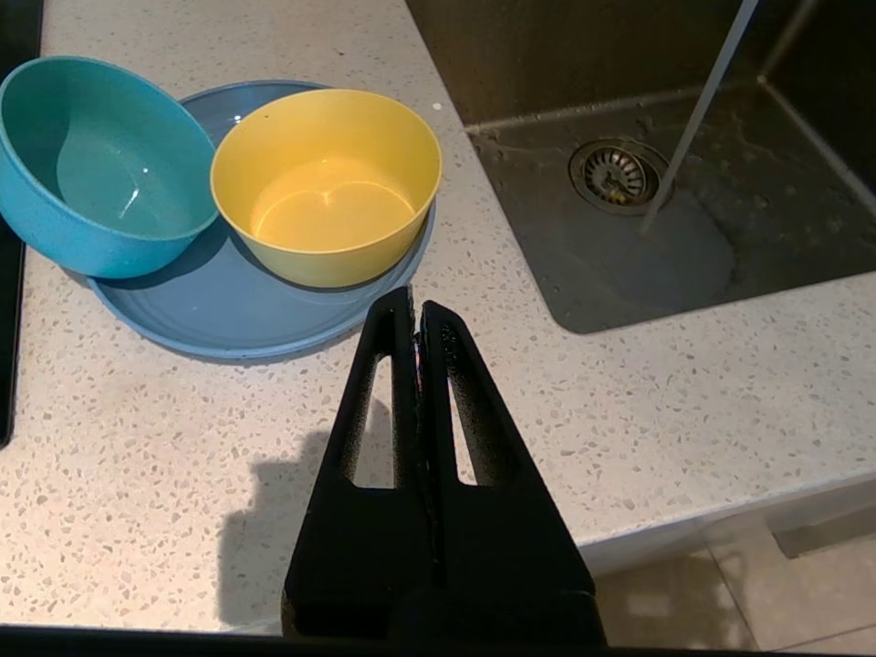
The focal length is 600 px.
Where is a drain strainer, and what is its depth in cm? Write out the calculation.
Position in the image: (617, 167)
Endpoints: (573, 155), (655, 191)
Apparent span = √((655 - 573)² + (191 - 155)²) = 90 px
True span ≈ 8.9 cm
Distance from the camera = focal length × true span / apparent span = 600 × 8.9 / 90 = 59.3 cm
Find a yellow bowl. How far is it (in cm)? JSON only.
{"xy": [325, 174], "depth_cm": 35.1}
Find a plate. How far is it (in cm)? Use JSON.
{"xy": [211, 307], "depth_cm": 31.6}
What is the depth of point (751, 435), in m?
0.290
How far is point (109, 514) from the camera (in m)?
0.274
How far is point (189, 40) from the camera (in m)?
0.441
